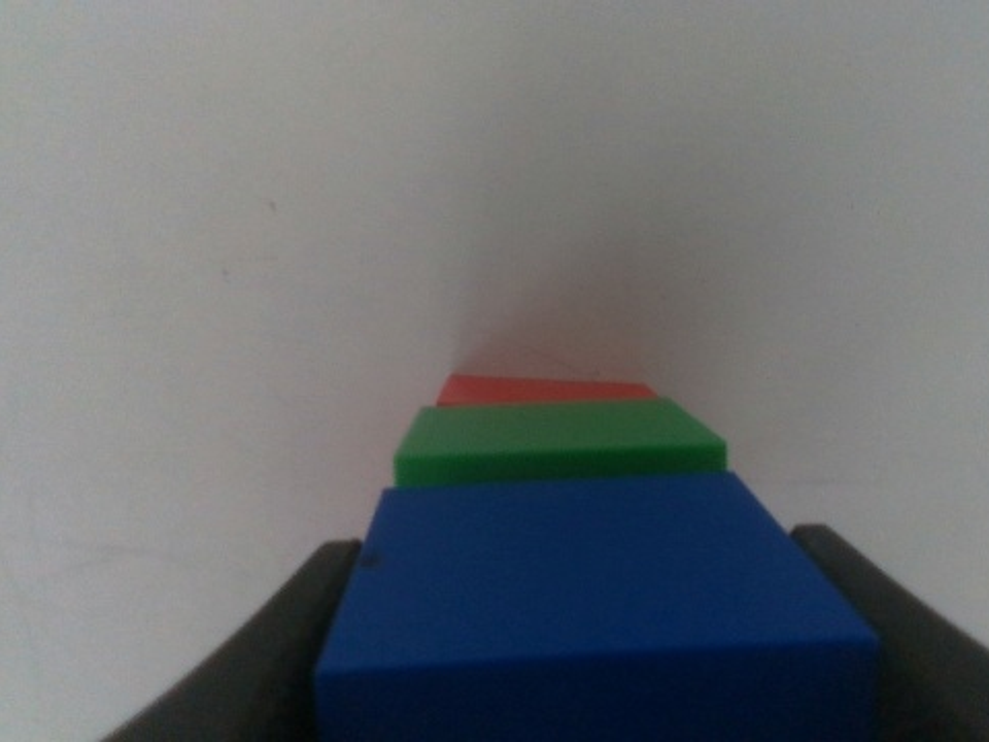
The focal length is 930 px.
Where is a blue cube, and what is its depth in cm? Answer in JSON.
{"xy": [573, 609], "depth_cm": 10.2}
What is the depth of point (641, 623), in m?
0.098
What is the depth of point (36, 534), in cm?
22.4
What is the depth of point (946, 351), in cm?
23.5
